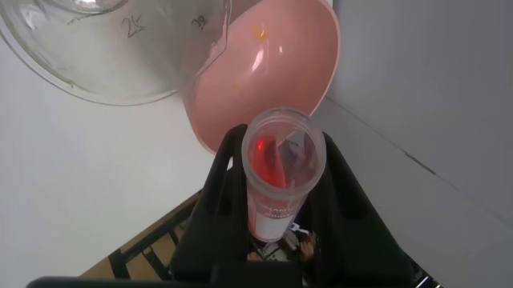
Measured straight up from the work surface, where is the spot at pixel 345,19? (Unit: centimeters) 1.7 cm.
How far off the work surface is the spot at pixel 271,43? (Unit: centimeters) 1.8 cm.
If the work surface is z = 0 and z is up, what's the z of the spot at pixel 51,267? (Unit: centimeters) 0.0 cm.
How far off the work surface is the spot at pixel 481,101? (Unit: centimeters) 17.8 cm.
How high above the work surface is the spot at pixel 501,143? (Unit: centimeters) 21.1 cm.
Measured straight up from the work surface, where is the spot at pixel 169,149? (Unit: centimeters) 0.0 cm.
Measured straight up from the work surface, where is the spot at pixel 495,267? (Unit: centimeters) 30.7 cm.
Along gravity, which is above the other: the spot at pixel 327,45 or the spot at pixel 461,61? The spot at pixel 461,61.
